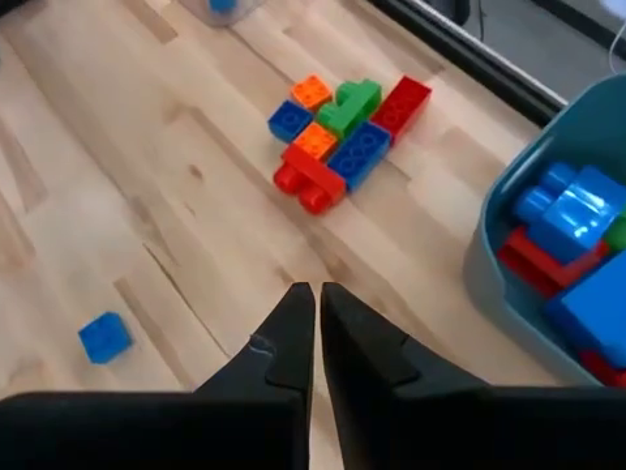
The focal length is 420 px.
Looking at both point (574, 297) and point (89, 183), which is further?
point (89, 183)

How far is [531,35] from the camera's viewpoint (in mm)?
1490

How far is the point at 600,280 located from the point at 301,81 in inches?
12.71

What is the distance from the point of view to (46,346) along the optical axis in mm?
367

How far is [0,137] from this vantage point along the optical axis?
1.479 ft

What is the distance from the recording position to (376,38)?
46.7cm

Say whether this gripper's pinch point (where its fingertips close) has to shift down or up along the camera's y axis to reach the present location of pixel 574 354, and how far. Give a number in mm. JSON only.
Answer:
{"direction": "down", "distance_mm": 72}

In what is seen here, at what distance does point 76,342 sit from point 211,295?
0.426 feet

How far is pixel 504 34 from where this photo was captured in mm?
1499

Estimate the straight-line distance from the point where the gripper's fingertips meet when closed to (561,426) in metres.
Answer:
0.075

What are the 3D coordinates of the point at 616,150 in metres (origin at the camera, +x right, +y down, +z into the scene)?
(0.234, -0.065, 0.341)

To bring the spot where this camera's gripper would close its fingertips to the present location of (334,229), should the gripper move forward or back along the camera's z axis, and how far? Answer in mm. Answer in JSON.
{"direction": "forward", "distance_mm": 282}

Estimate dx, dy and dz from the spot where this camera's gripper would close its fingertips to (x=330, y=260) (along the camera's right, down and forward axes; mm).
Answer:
(12, 5, 272)

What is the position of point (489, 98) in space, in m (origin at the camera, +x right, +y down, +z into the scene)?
(0.175, -0.136, 0.431)

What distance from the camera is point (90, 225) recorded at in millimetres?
407

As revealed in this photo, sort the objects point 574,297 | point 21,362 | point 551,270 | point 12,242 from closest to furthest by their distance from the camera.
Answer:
point 574,297
point 551,270
point 21,362
point 12,242

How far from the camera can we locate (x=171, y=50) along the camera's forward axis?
0.480m

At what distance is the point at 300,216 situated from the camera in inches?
15.70

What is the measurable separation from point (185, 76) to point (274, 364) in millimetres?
467

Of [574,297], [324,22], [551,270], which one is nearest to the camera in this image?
[574,297]

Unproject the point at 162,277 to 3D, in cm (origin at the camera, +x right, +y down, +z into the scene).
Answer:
(-14.0, 3.9, 38.4)

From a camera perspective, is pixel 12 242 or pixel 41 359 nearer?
pixel 41 359

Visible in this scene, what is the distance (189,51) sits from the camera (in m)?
0.477

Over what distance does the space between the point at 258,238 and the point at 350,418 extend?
320 millimetres

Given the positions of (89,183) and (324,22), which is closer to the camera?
(89,183)

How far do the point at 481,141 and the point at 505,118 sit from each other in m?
0.036

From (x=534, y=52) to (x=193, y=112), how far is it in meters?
1.425
